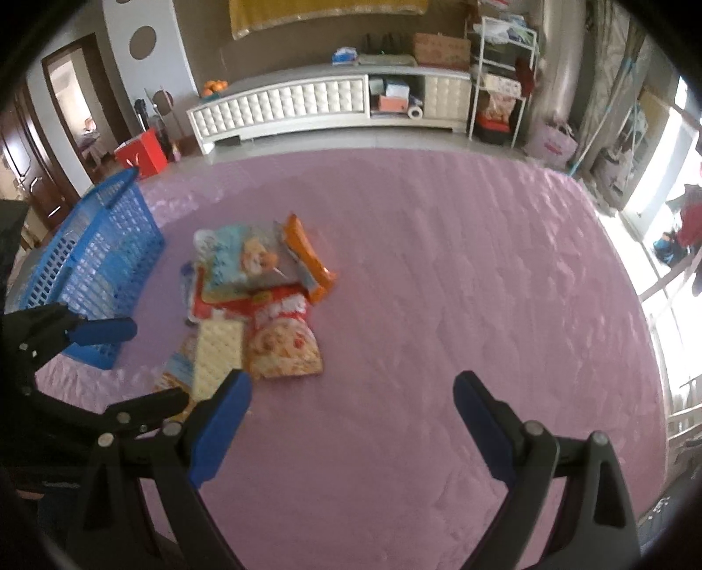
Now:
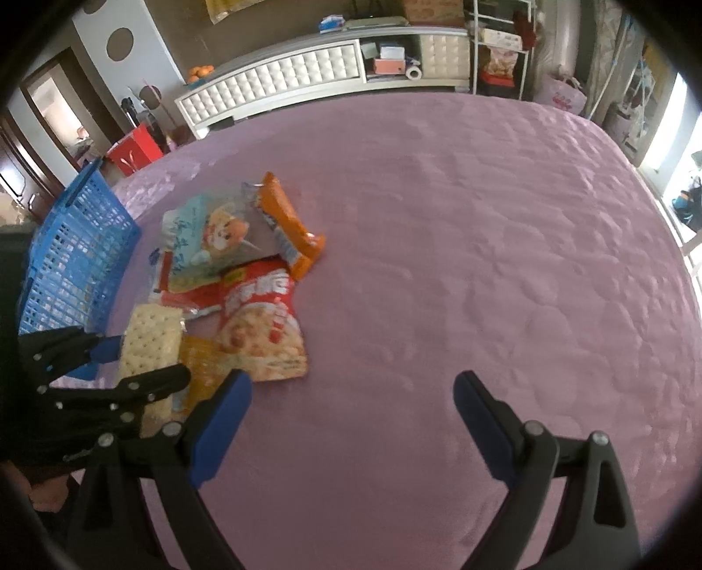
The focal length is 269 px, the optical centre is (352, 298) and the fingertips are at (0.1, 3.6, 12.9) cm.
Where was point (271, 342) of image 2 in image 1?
[295, 348]
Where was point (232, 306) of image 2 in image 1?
[263, 319]
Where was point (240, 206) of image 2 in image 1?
[271, 241]
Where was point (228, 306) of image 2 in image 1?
[259, 319]
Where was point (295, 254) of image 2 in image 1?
[314, 284]
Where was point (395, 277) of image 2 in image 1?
[391, 307]
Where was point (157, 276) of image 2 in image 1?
[193, 287]
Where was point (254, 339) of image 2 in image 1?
[282, 345]
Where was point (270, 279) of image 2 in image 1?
[292, 300]
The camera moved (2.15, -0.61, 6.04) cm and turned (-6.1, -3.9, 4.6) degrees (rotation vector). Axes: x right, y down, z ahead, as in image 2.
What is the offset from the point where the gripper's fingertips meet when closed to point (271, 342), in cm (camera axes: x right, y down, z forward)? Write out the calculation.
Same point in image 1: (295, 348)
Lens distortion: small
Corrected for the turn = (295, 348) rotated by (6.1, 3.9, -4.6) degrees = (318, 322)
Shift in x = 318 − 271 = 47 px
Pixels from centre = 318 − 352 = -34 px
Depth = (focal length × move right − pixels from centre × move ahead) / shift = (269 × 2.15 − (-34) × 6.04) / 47 = (578.35 − (-205.36)) / 47 = 783.71 / 47 = 16.7 cm
Right of the camera ≈ -5.2 cm
Down from the camera ≈ 2.9 cm
From the fingertips = (right, down, depth) − fingertips = (-5.2, 2.9, 16.7) − (0.1, 3.6, 12.9) = (-5.3, -0.7, 3.8) cm
Between the fingers? no
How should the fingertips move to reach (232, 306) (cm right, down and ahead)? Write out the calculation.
Same point in image 1: (263, 319)
Lens distortion: too large to triangulate
Estimated depth ≈ 17.4 cm
Right of the camera ≈ -8.3 cm
Down from the camera ≈ 0.6 cm
From the fingertips = (right, down, depth) − fingertips = (-8.3, 0.6, 17.4) − (0.1, 3.6, 12.9) = (-8.4, -3.0, 4.5) cm
Between the fingers? no
